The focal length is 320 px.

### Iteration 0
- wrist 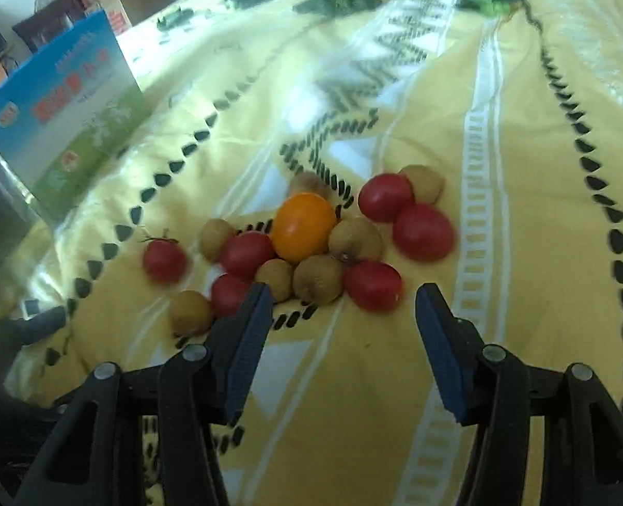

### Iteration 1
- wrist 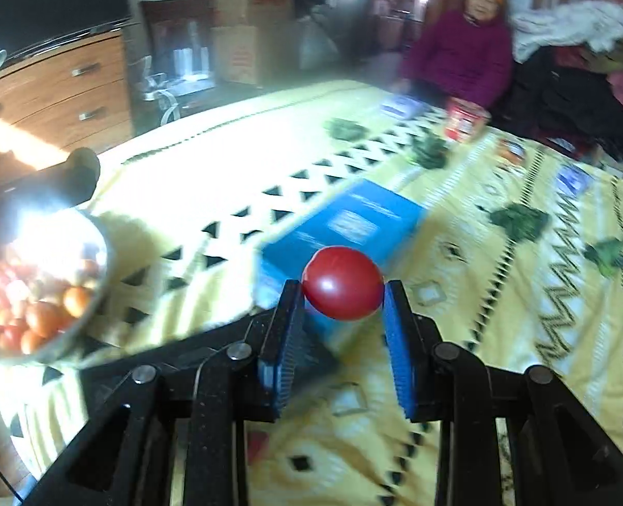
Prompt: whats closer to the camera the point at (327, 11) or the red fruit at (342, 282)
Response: The red fruit at (342, 282).

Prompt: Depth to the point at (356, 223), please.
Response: It's about 28.9 centimeters away.

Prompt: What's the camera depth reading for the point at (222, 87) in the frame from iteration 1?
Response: I'd estimate 139.9 centimeters.


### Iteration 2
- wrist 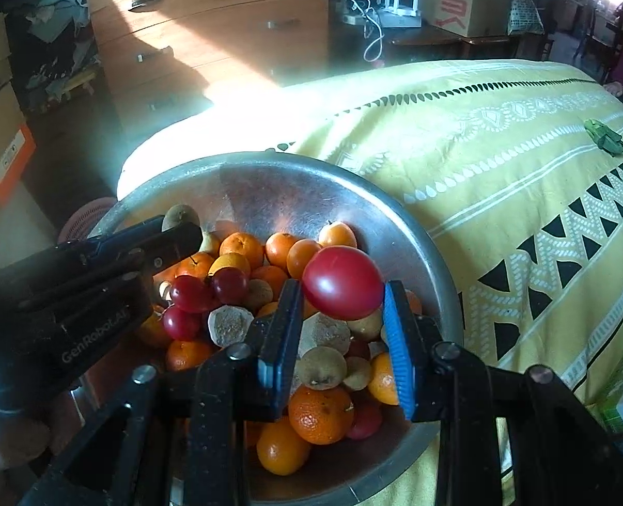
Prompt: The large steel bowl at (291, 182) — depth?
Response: About 27.4 centimeters from the camera.

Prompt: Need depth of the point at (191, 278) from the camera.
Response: About 20.6 centimeters from the camera.

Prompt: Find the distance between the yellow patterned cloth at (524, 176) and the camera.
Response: I'd say 35.8 centimeters.

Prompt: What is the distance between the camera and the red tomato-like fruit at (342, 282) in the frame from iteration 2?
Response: Around 11.0 centimeters.

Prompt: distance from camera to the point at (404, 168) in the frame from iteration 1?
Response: 66.0 centimeters, roughly.

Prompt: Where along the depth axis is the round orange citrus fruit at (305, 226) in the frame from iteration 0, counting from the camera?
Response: About 16.1 centimeters.

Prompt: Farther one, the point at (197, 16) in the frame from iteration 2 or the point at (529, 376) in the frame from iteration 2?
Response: The point at (197, 16) in the frame from iteration 2 is further.

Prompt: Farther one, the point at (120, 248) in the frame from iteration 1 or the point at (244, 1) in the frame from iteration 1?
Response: The point at (244, 1) in the frame from iteration 1 is deeper.

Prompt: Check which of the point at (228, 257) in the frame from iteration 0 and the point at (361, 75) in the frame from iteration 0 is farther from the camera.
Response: The point at (361, 75) in the frame from iteration 0, by depth.

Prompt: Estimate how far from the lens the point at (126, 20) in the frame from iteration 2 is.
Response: Around 59.3 centimeters.

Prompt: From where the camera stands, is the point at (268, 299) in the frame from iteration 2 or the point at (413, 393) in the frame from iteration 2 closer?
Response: It looks like the point at (413, 393) in the frame from iteration 2 is nearer.

